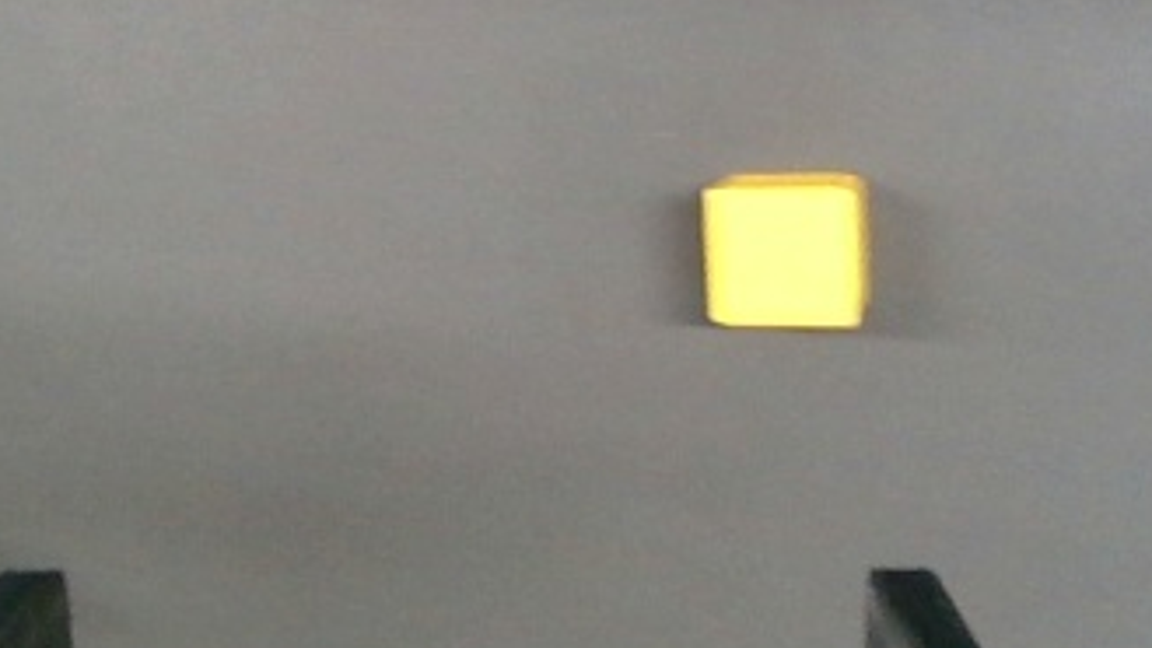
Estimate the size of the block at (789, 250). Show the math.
True size ≈ 5.6 cm
Opposite edges: (705, 250), (866, 250)
Size in pixels = 866 − 705 = 161 px
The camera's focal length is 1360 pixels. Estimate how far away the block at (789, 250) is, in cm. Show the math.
Depth = focal length × true size ÷ size in pixels = 1360 × 5.6 ÷ 161 = 47.3 cm
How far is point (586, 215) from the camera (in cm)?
54.2
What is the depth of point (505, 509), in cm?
55.7
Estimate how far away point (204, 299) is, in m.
0.573
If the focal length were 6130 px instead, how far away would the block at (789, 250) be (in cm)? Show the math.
Depth = focal length × true size ÷ size in pixels = 6130 × 5.6 ÷ 161 = 213.2 cm
